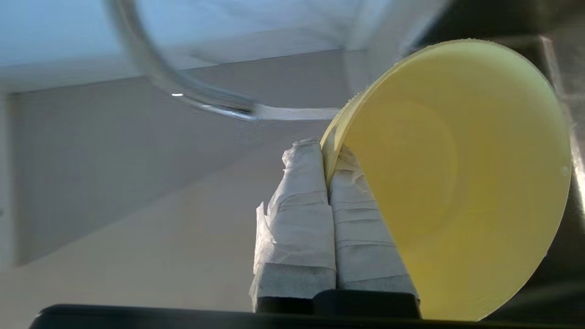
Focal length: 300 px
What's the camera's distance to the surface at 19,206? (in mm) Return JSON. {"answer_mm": 554}
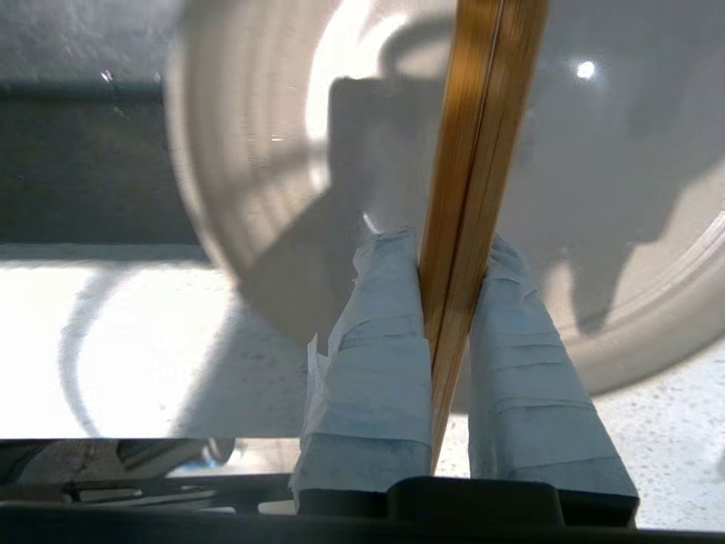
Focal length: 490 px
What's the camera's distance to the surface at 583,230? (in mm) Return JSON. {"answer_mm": 174}
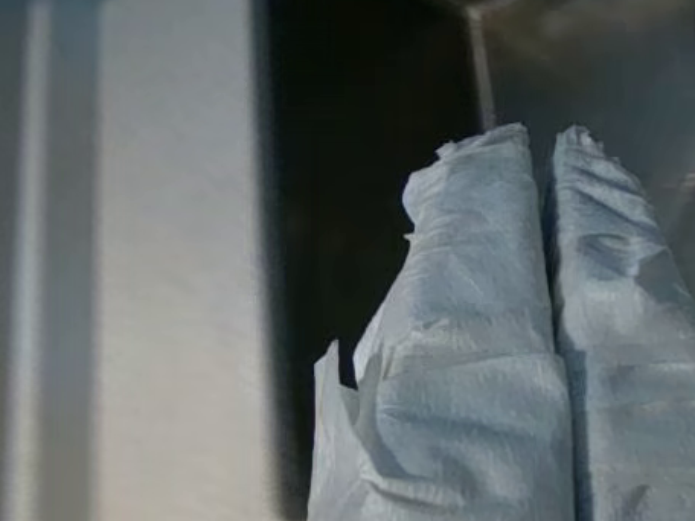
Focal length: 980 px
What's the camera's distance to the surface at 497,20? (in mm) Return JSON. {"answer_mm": 742}
